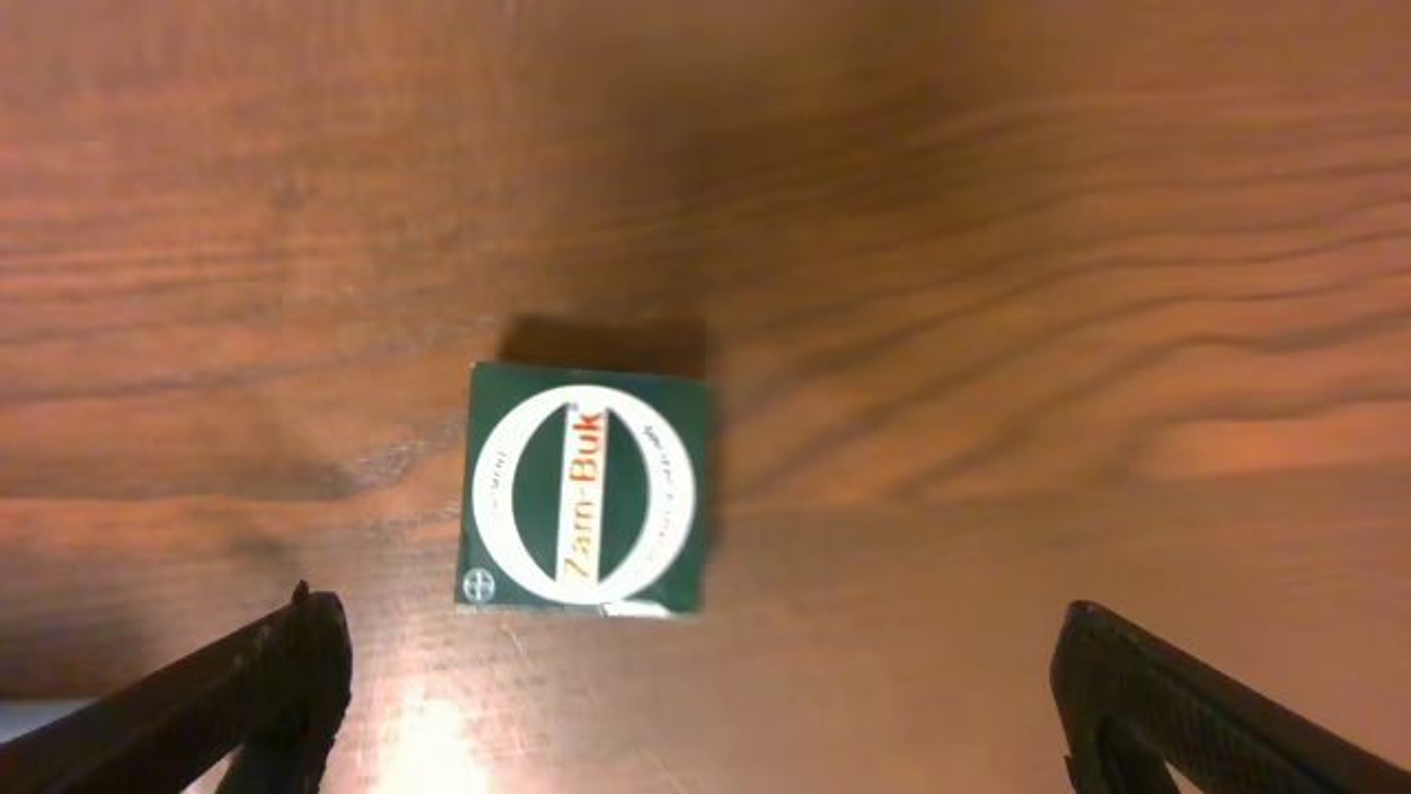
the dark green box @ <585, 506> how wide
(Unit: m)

0.061 meters

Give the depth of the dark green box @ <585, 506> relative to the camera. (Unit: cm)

18.4 centimeters

